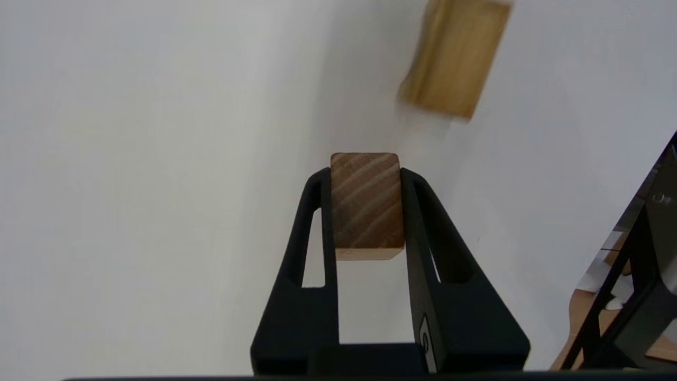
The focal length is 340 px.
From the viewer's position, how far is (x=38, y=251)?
0.26 m

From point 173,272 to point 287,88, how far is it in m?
0.17

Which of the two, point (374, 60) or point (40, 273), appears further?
point (40, 273)

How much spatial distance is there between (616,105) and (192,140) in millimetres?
289

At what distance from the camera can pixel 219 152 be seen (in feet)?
0.77

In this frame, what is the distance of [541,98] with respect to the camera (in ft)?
0.74

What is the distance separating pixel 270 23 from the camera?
204 millimetres

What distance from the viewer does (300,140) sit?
23.3 centimetres

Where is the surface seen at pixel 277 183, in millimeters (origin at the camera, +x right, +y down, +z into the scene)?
(-47, -8, 245)

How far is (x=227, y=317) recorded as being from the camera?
0.29 metres

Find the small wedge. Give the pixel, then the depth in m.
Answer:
[365, 200], 0.117 m

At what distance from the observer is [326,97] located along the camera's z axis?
222 millimetres

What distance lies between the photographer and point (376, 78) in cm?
21.9

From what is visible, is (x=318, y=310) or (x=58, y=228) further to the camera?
(x=58, y=228)

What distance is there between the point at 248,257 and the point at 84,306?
0.15 metres

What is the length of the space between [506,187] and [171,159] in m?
0.24

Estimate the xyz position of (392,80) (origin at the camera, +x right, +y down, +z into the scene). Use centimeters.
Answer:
(3.1, -7.4, 21.9)

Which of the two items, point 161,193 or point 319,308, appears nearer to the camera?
point 319,308
